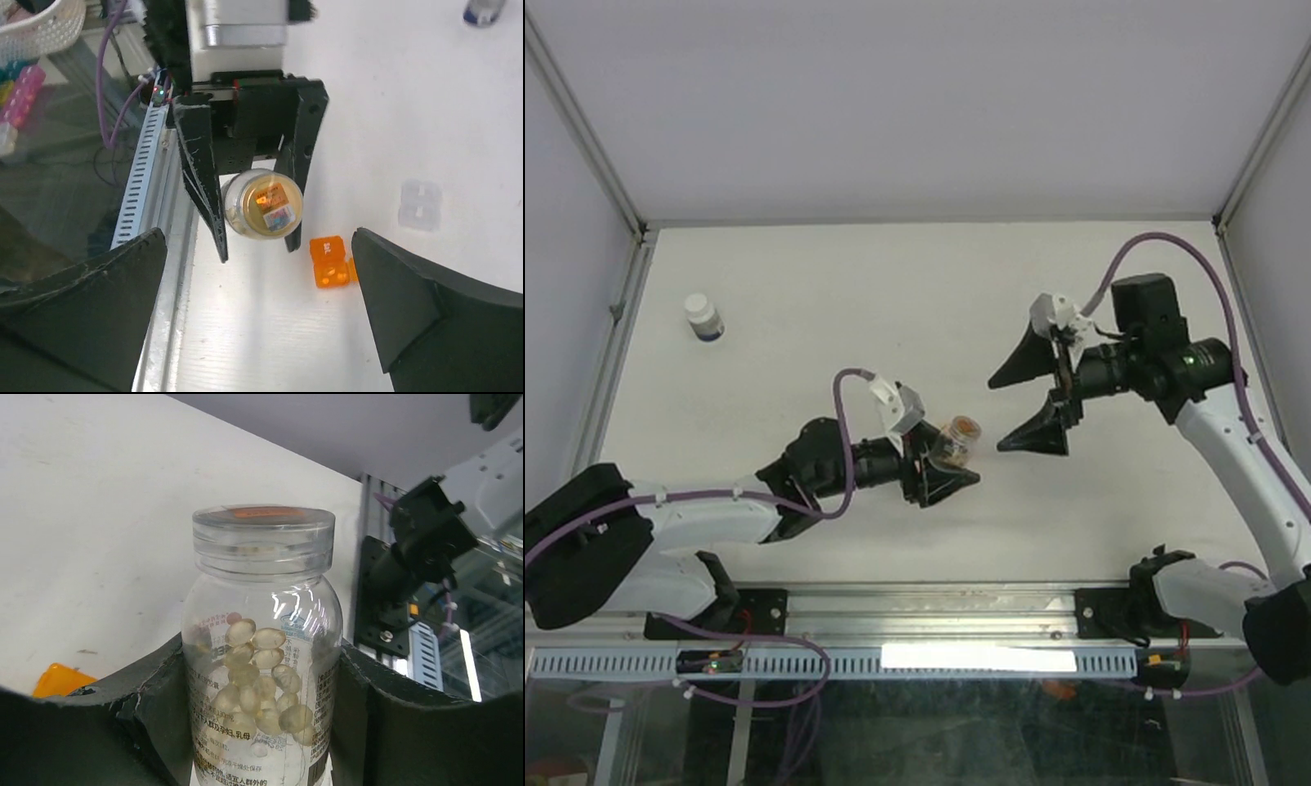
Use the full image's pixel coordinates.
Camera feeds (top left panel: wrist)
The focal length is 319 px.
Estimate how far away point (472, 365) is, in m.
0.067
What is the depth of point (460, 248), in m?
0.375
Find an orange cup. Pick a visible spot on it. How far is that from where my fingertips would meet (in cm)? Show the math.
Where the fingertips would meet: at (259, 236), depth ≈ 14.9 cm
Orange cup: at (329, 261), depth ≈ 37.1 cm
Ahead = object depth - fingertip depth = 37.1 - 14.9 = 22.2 cm
Right of the fingertips ≈ 8.0 cm
Down from the fingertips ≈ 5.6 cm
Distance = √(ahead² + right² + down²) = √(22.2² + 8.0² + 5.6²) = 24.3 cm
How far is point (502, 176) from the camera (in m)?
0.406
